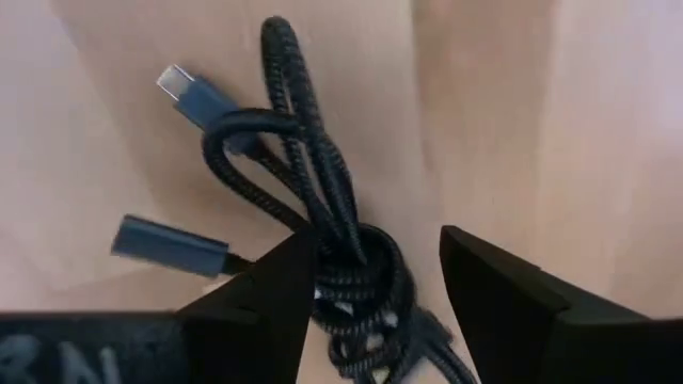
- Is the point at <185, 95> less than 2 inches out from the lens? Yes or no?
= no
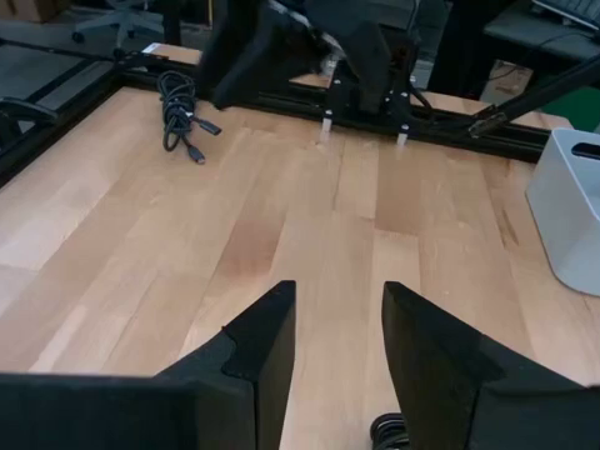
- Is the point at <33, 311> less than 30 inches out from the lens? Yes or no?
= yes
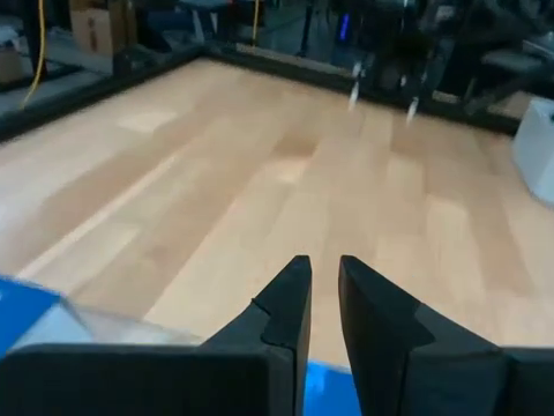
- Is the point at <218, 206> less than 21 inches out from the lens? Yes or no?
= yes
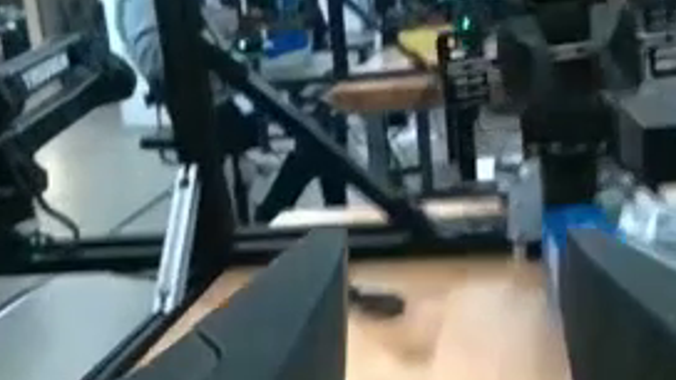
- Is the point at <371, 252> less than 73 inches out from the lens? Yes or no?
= yes
